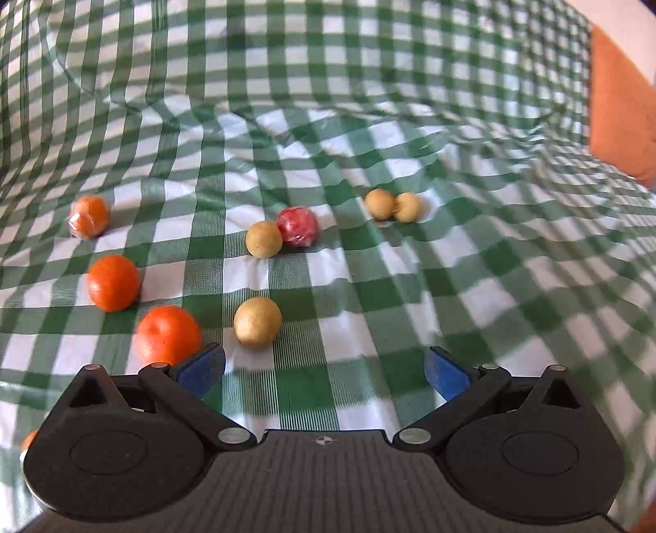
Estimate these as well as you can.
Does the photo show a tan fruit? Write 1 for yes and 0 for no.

1

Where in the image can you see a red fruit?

(x=297, y=226)

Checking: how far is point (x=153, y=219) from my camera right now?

22.9 centimeters

